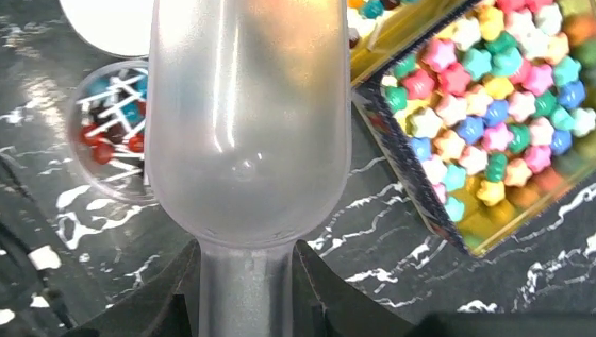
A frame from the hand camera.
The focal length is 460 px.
the depth at the spot at pixel (545, 154)? ~0.401m.
Depth reading at the spot at pixel (125, 4)? ~0.282m.
Distance of the spot at pixel (193, 74) from the lens? ~0.112m.
What distance separates the spot at pixel (496, 48) from the camera? ~0.360m.
Report the depth value at the spot at pixel (400, 191). ~0.390m.
Please tell me the depth of the spot at pixel (95, 307) as seen from the camera. ~0.340m.
Is the spot at pixel (433, 100) more than 0.2m from where the picture was taken? Yes.
